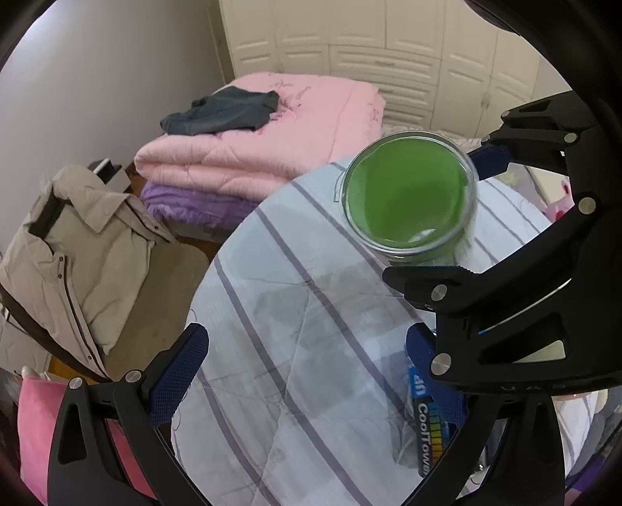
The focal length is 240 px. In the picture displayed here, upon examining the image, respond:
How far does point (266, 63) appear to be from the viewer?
4.594ft

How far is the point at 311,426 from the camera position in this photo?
14.6cm

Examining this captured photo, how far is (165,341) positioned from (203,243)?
2.444 ft

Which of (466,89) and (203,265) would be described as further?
(466,89)

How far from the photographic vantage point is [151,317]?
20.36 inches

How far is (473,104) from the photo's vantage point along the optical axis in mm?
1166

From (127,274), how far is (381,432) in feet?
2.288

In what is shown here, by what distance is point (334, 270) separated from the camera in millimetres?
222

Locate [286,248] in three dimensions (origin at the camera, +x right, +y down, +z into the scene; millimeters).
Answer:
(-19, -7, 241)

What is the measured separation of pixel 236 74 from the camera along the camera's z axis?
152.0cm

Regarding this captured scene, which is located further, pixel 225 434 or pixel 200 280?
pixel 200 280

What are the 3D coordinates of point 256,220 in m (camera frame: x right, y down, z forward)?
(-0.056, -0.041, 0.267)

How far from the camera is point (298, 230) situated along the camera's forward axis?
0.252 meters

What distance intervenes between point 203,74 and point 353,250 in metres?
3.325

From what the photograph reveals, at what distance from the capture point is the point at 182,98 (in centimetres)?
206.5

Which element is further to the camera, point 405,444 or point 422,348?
point 405,444

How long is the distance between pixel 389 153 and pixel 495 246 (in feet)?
0.702
